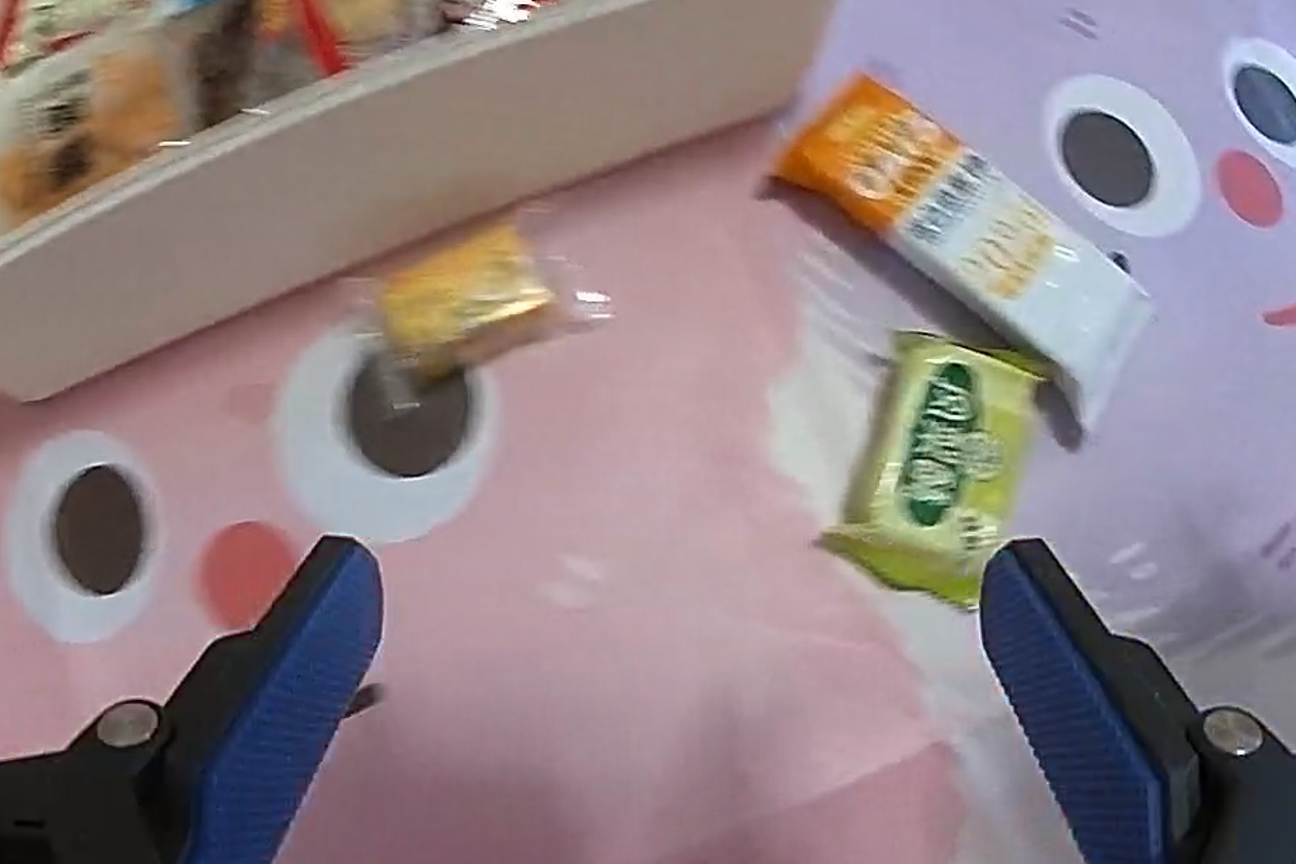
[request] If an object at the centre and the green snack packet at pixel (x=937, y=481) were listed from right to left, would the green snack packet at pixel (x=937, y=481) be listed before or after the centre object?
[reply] before
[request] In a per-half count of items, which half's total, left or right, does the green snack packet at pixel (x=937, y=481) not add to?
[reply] left
